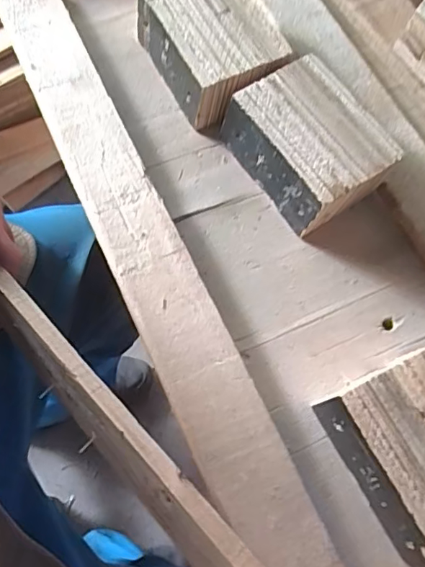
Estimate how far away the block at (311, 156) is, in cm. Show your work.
Opposite edges: (256, 81), (354, 202)
Physical span ≈ 13.2 cm
Span in the image = √((354 - 256)² + (202 - 81)²) = 156 px
Focal length ≈ 530 px
Distance = focal length · physical span / span in the image = 530 · 13.2 / 156 = 44.8 cm
